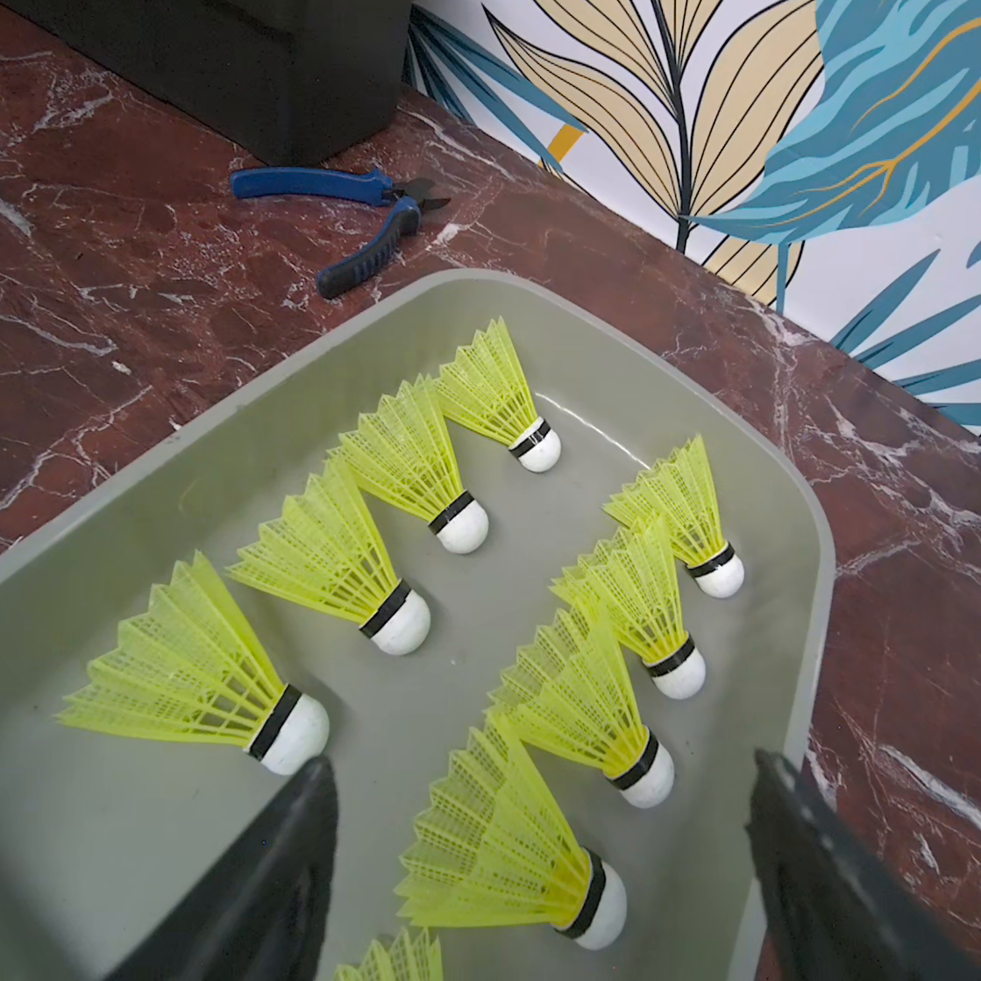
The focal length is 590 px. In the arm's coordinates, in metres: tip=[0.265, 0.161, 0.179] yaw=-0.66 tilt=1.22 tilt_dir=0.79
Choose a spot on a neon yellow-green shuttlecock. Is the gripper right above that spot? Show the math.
Neon yellow-green shuttlecock: at (320, 562)
Going straight down, the gripper lands at: (415, 906)
Error right in the image ~ -0.057 m
Error up in the image ~ 0.099 m
Image right, in the arm's axes = (cos(yaw), sin(yaw)) = (cos(-0.66), sin(-0.66)) = (0.790, -0.613)
Image up, in the arm's axes = (-sin(yaw), cos(yaw)) = (0.613, 0.790)
Move = error right * image right + error up * image up = -0.057 * (0.790, -0.613) + 0.099 * (0.613, 0.790) = (0.016, 0.113) m
Goal = tip + move = (0.265, 0.161) + (0.016, 0.113) = (0.281, 0.274) m
Length of the move = sqrt(0.016**2 + 0.113**2) = 0.114 m
Lined up (within 0.02 m)? 0.114 >= 0.02, so no
